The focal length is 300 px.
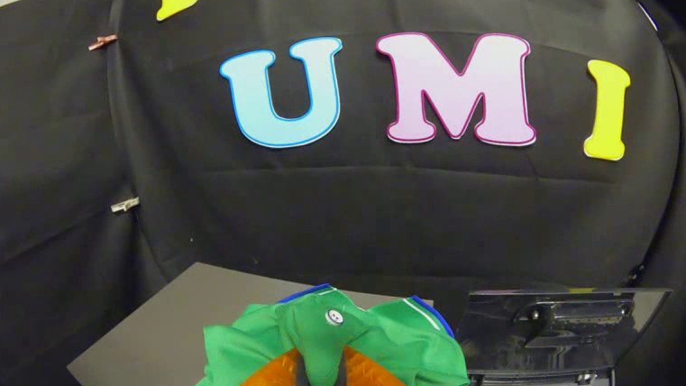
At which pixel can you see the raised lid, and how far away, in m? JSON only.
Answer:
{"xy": [558, 317], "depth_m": 0.268}

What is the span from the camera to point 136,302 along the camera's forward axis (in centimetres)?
82.7

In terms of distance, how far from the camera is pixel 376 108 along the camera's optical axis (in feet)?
2.14

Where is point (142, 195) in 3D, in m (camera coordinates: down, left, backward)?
(-0.010, 0.668, -0.830)

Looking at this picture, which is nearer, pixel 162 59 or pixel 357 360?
pixel 357 360

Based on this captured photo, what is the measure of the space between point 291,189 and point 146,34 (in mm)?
767

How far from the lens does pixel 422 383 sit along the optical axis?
0.11 metres

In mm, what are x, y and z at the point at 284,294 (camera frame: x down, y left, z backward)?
(145, 73, -344)

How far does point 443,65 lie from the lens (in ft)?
1.90

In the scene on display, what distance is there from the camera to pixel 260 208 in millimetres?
820

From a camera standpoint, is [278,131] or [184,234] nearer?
[278,131]

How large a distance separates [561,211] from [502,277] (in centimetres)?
28.3

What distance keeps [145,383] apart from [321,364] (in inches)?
11.46

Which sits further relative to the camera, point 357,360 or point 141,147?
point 141,147

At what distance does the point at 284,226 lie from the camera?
0.83 meters

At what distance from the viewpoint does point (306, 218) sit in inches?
31.65

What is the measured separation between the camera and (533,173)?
0.62 meters

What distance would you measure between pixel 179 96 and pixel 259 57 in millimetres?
279
